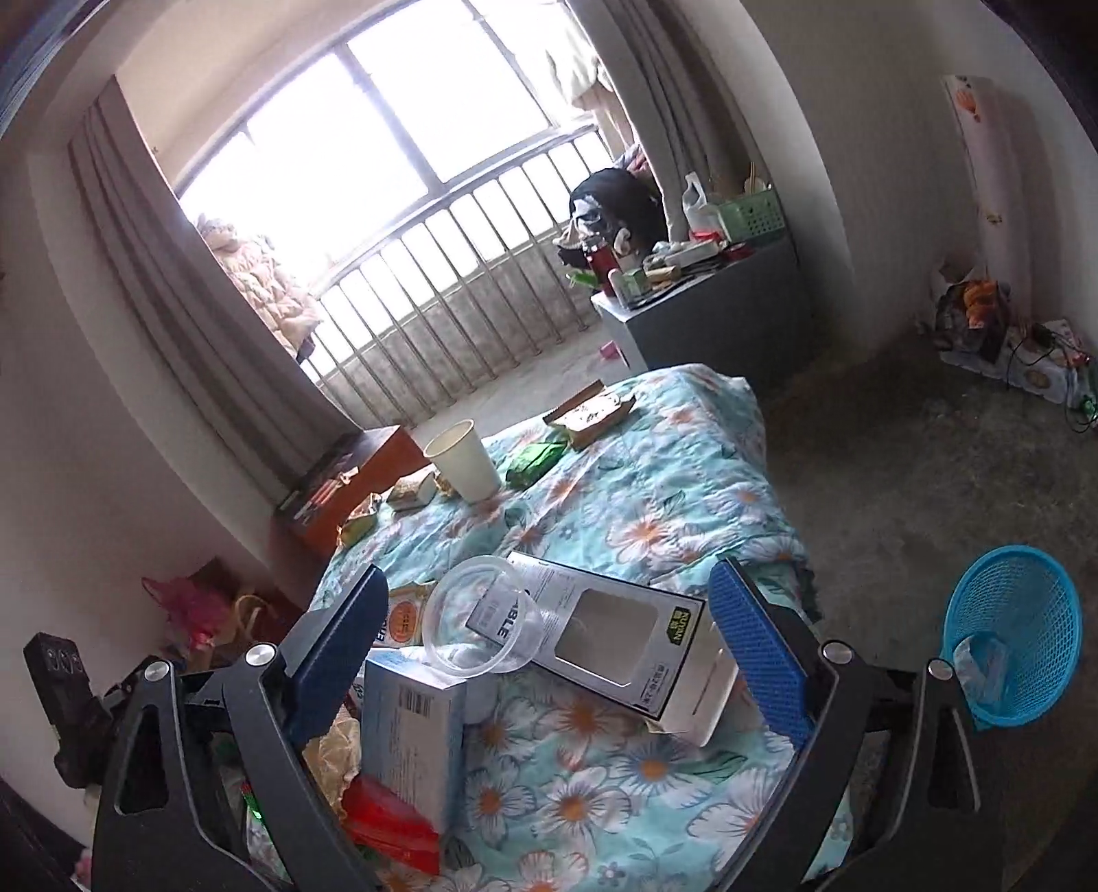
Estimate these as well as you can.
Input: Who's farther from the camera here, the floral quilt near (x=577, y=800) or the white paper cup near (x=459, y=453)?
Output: The white paper cup
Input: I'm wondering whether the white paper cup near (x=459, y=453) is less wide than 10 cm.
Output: Yes
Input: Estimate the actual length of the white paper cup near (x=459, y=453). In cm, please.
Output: ~9.6 cm
